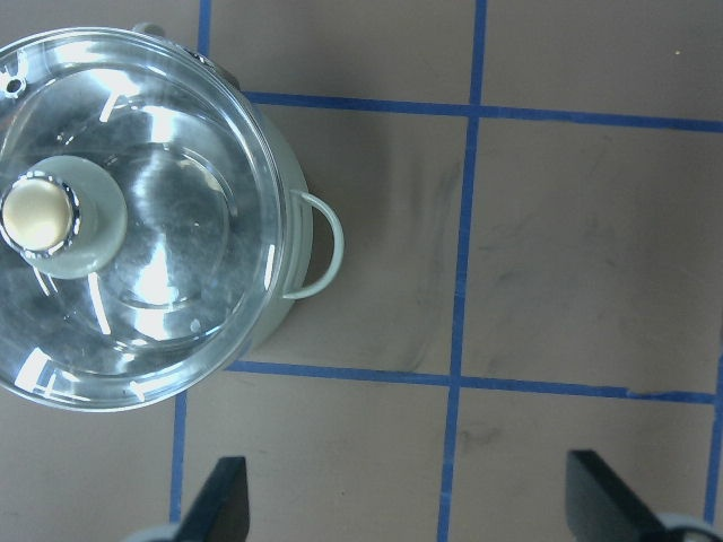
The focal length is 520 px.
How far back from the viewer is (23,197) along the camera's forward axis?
27.5 centimetres

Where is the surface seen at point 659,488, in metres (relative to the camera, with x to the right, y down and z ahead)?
(0.263, 0.200, 0.469)

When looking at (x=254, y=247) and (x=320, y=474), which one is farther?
(x=320, y=474)

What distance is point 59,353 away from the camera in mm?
347

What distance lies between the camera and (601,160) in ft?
1.507

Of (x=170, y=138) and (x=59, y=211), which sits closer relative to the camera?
(x=59, y=211)

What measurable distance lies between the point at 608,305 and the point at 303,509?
331 millimetres

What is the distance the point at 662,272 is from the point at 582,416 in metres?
0.146

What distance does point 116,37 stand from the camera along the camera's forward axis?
0.333 m

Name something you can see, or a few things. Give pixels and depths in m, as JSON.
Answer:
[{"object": "side handle", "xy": [339, 242], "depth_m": 0.355}]

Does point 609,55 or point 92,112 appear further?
point 609,55

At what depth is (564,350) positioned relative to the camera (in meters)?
0.466

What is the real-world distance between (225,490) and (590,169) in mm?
430

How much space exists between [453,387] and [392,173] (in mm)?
200

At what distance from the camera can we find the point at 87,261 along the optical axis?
300 mm

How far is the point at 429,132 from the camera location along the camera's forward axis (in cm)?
46.1

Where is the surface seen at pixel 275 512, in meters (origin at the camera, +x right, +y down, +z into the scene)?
(-0.085, 0.224, 0.476)

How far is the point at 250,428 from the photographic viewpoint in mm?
474
